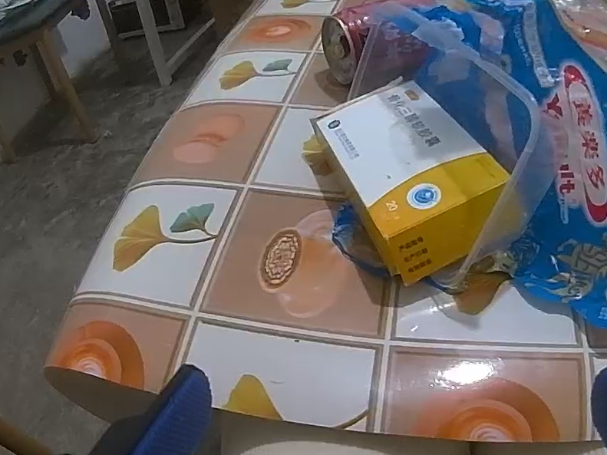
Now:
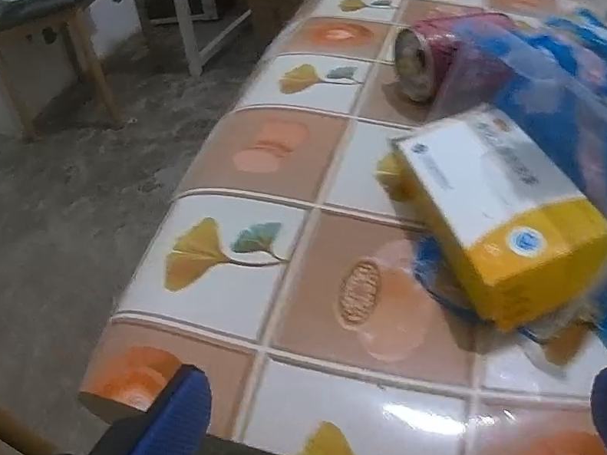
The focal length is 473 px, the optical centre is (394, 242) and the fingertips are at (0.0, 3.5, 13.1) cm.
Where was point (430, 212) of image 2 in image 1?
[344, 180]
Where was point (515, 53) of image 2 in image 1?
[421, 27]
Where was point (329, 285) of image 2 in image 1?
[254, 254]
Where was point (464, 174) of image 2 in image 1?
[372, 143]
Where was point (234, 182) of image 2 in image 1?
[175, 172]
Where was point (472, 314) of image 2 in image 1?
[384, 270]
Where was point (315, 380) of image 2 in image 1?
[238, 337]
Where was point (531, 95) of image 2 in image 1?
[442, 65]
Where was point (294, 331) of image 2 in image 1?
[221, 296]
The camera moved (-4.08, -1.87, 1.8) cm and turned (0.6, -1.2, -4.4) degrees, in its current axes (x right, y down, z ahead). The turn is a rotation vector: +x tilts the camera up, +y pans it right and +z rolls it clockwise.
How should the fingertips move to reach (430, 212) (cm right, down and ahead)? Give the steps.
Same point in image 1: (344, 180)
Lens distortion: small
Corrected for the turn = (344, 180) rotated by (-0.6, 1.2, 4.4) degrees = (359, 182)
Shift in x = 359 − 430 = -71 px
Pixels from centre = 359 − 394 = -35 px
Depth = (focal length × move right − pixels from centre × move ahead) / shift = (473 × (-4.08) − (-35) × 1.8) / (-71) = (-1929.84 − (-63)) / (-71) = -1866.84 / (-71) = 26.3 cm
Right of the camera = (x − centre x) × depth / focal length = (430 − 394) × 26.3 / 473 = 2.0 cm
Down from the camera = (y − centre y) × depth / focal length = (212 − 242) × 26.3 / 473 = -1.7 cm
Offset = (right, down, depth) − fingertips = (2.0, -1.7, 26.3) − (0.0, 3.5, 13.1) = (2.0, -5.2, 13.2) cm
If I closed now, would that point be between the fingertips? no
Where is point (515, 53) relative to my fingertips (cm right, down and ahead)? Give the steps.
Same point in image 1: (421, 27)
Lens distortion: too large to triangulate
Depth ≈ 26.2 cm
Right of the camera ≈ 7.2 cm
Down from the camera ≈ -11.4 cm
Offset = (right, down, depth) − fingertips = (7.2, -11.4, 26.2) − (0.0, 3.5, 13.1) = (7.2, -14.9, 13.1) cm
If I closed now, would that point be between the fingertips? no
